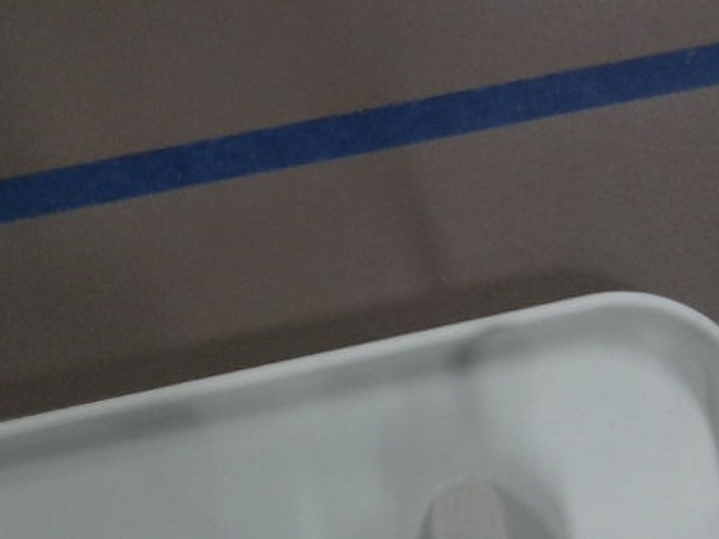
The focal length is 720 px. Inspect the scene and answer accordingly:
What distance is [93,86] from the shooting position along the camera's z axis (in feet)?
0.565

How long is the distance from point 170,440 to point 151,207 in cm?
5.3

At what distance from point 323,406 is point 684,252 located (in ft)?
0.303

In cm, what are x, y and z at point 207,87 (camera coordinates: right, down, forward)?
(-3.5, -4.2, 17.2)

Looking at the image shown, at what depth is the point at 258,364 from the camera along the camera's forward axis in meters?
0.169

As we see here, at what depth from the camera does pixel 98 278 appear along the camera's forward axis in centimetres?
17.0

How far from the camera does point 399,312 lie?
0.552 ft

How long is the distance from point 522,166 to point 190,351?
8.8 centimetres

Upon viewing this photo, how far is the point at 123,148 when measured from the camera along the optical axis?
0.171 m

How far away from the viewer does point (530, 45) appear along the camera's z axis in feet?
0.558

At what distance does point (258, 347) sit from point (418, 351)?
0.123ft

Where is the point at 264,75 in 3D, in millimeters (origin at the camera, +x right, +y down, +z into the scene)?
(-22, -45, 171)

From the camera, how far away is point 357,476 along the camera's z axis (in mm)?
165

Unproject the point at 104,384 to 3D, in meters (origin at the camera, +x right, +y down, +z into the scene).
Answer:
(-0.058, 0.026, 0.169)

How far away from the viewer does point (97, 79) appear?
0.565ft

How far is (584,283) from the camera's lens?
0.167 metres

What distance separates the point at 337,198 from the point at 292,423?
5.3 centimetres

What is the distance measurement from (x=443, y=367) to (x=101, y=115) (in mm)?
98
